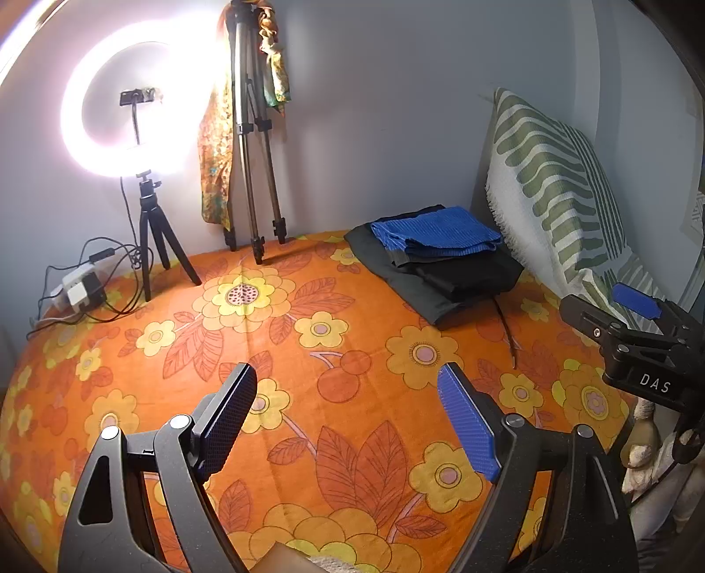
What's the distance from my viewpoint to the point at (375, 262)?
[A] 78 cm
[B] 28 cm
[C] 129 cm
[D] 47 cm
[D]

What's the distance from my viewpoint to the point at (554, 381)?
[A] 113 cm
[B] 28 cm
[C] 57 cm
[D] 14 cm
[B]

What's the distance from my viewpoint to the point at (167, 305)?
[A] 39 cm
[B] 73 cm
[A]

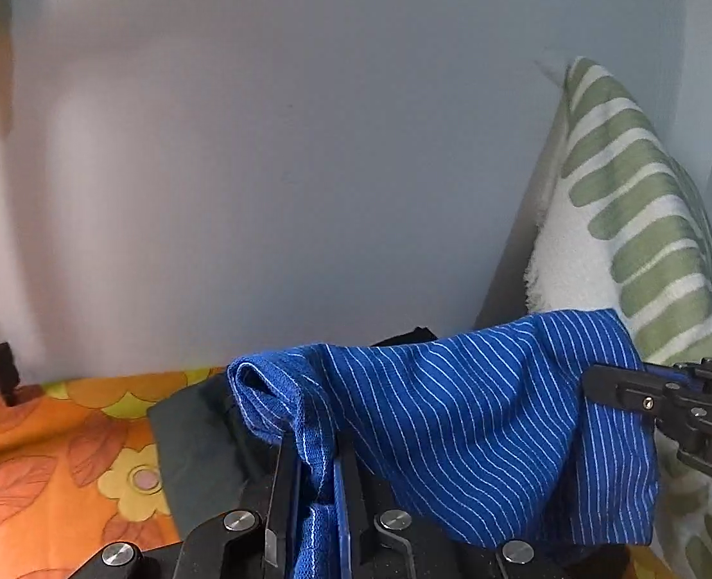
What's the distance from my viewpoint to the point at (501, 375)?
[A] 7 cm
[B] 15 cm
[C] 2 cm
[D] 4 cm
[B]

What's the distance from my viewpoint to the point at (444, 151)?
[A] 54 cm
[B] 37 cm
[B]

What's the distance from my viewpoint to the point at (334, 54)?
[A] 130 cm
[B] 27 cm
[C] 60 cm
[B]

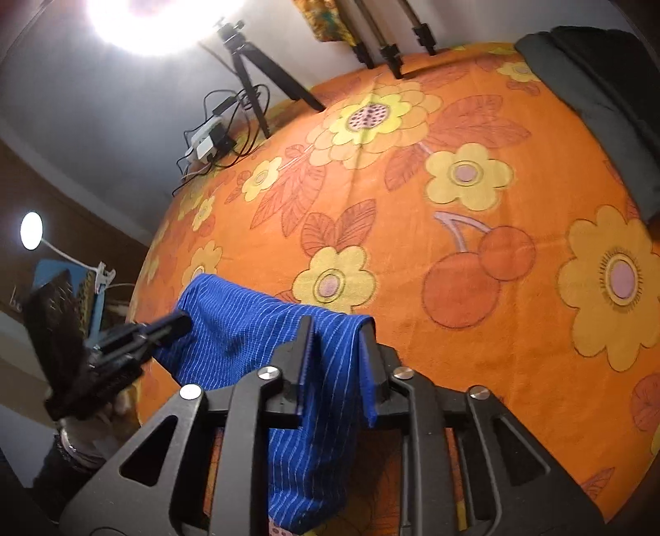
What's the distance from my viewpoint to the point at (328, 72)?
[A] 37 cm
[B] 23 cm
[A]

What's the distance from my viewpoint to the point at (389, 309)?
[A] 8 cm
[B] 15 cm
[B]

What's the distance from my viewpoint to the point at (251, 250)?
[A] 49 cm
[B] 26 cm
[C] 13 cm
[B]

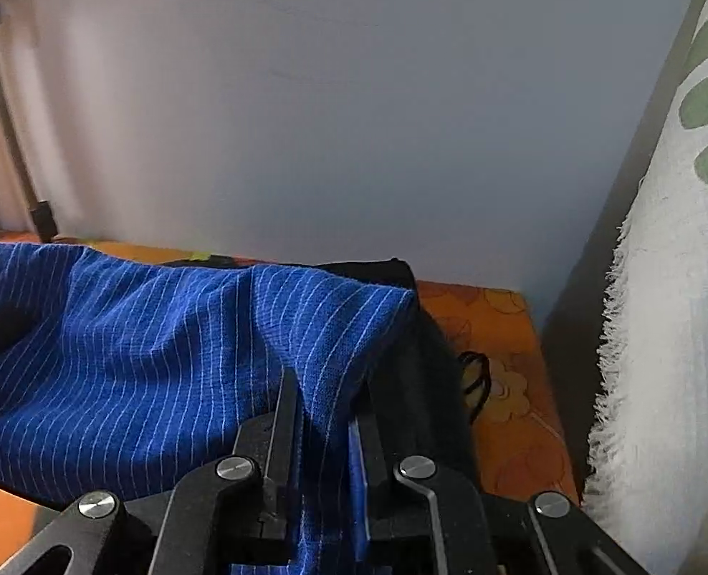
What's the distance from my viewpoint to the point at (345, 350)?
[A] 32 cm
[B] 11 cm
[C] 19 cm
[B]

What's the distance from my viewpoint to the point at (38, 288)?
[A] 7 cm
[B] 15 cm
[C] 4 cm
[B]

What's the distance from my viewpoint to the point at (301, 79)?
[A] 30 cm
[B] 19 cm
[A]

